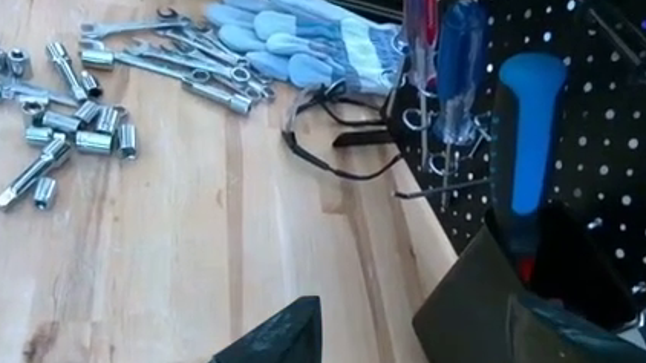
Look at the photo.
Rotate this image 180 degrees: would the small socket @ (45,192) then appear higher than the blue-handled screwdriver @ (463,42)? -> Yes.
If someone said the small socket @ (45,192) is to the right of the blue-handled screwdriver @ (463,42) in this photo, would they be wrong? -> Yes.
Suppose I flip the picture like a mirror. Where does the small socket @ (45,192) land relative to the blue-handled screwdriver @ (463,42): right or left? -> Right.
